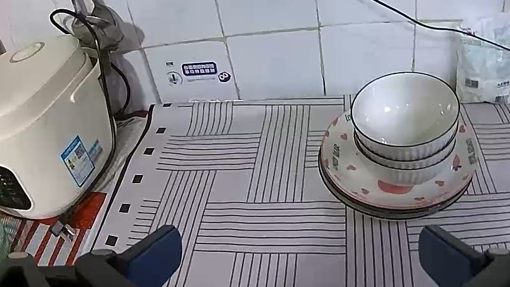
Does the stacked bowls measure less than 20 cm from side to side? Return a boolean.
True
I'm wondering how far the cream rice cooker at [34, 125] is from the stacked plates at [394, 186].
45.4 cm
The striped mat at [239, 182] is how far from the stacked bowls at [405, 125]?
22.9 cm
